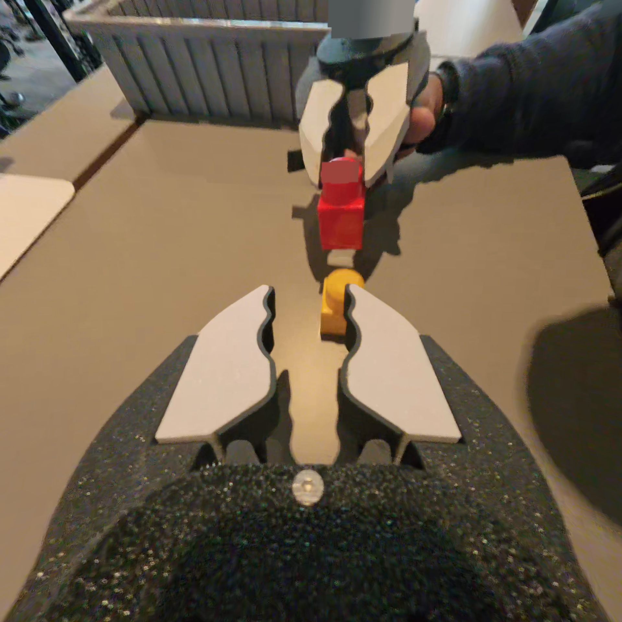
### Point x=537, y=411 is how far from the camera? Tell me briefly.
The camera is 19.4 cm from point x=537, y=411.

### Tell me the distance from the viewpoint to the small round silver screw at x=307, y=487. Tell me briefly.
5.1 cm.

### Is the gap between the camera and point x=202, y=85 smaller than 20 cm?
no

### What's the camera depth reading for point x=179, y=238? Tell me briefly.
Estimated at 28.0 cm.

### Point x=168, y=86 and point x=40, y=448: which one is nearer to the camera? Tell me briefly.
Going with point x=40, y=448.

